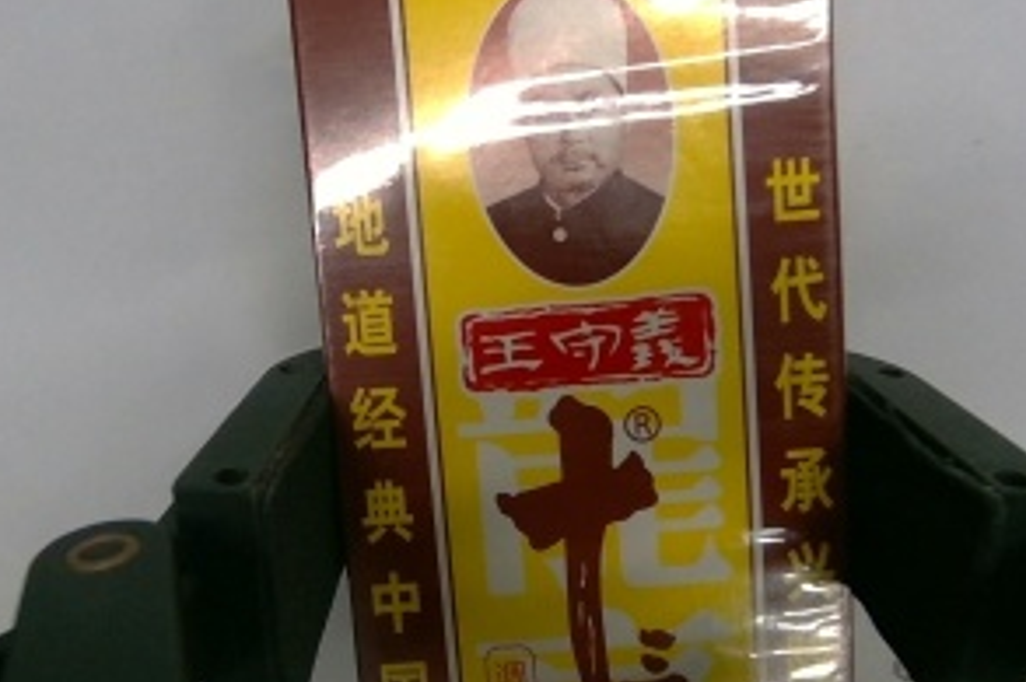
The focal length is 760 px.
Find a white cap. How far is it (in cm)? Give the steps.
Position in the image: (565, 33)
Endpoints: (509, 31), (625, 31)
Apparent size = 625 - 509 = 116 px
Physical size ~ 1.1 cm
Depth = focal length * physical size / apparent size = 760 * 1.1 / 116 = 7.2 cm
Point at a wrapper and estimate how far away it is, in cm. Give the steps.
Position in the image: (565, 89)
Endpoints: (331, 365), (842, 346)
Apparent size = sqrt((842 - 331)**2 + (365 - 346)**2) = 511 px
Physical size ~ 5.1 cm
Depth = focal length * physical size / apparent size = 760 * 5.1 / 511 = 7.6 cm
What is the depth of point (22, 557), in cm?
11.7
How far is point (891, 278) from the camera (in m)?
0.11
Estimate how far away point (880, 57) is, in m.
0.10
